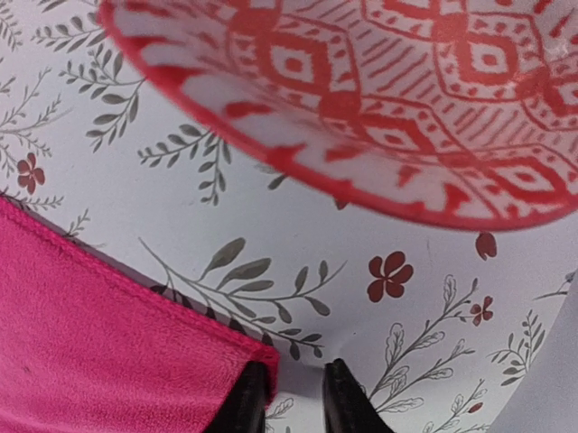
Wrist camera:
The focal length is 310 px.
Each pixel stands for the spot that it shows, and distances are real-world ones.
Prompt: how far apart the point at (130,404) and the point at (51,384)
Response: ~3.8 centimeters

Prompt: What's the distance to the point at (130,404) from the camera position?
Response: ~9.0 centimeters

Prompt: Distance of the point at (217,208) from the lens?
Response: ~8.6 centimeters

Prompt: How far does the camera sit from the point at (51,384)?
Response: ~8.7 centimeters

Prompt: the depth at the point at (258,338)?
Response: ~9.3 centimeters

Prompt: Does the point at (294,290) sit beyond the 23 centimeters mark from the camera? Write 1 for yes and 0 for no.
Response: 0

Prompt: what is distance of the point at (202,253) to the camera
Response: ~8.8 centimeters

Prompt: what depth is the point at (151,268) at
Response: ~8.8 centimeters

